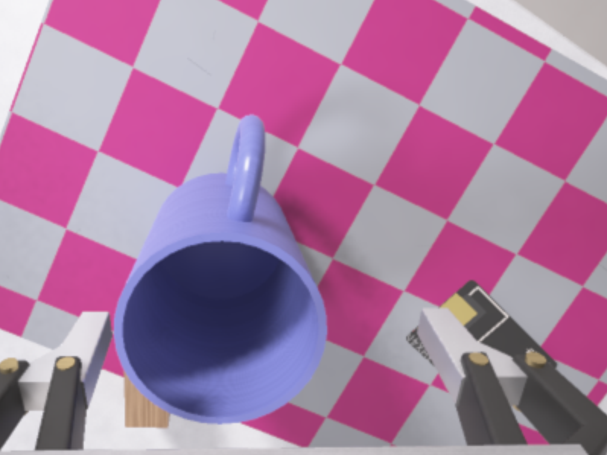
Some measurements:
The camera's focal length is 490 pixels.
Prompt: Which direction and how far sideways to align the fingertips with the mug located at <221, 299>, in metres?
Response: 0.017 to the left

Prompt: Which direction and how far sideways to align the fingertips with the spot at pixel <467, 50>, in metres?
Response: 0.113 to the right

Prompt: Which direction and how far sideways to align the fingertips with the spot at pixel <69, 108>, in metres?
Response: 0.096 to the left

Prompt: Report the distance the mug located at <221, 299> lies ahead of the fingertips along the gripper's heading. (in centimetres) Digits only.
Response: 10.9

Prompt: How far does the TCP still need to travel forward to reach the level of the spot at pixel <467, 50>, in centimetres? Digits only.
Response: 13.8

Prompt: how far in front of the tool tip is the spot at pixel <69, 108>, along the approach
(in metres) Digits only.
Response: 0.129

